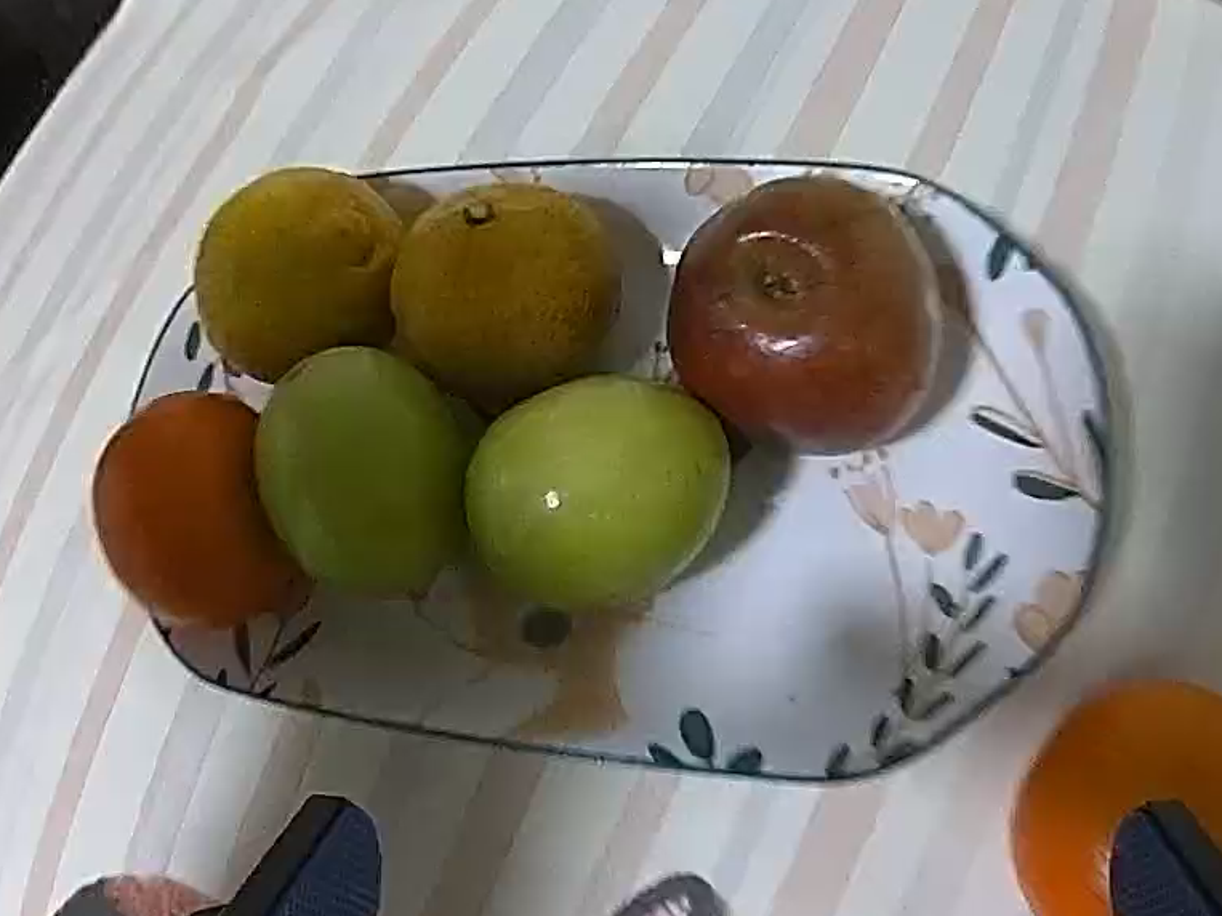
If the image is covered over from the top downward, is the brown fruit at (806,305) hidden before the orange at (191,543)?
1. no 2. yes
2. yes
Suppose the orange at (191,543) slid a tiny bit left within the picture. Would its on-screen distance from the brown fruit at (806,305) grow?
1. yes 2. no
1. yes
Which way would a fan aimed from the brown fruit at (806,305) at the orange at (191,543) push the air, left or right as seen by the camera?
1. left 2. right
1. left
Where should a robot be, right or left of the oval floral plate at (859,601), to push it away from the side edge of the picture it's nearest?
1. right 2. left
1. right
